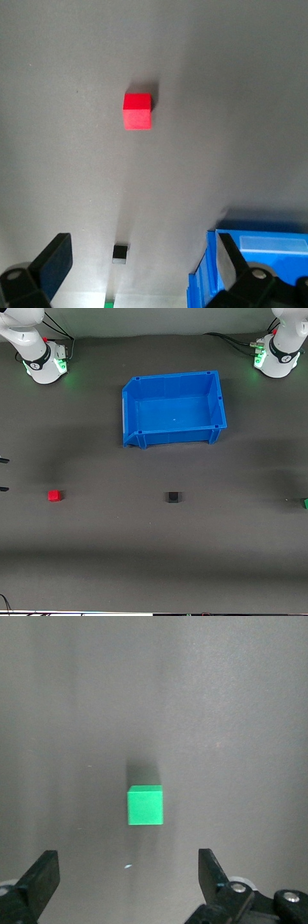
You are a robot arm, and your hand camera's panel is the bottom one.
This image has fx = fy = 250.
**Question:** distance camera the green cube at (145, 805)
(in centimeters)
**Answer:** Roughly 25.2 cm

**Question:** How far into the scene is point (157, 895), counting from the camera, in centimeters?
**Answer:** Roughly 29.8 cm

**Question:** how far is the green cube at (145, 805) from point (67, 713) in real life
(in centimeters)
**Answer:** Roughly 13.4 cm

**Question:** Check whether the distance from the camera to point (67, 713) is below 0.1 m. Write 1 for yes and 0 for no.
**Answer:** 0

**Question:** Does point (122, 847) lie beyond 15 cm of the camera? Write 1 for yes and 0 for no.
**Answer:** 1

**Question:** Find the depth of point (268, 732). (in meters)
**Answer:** Roughly 0.273 m

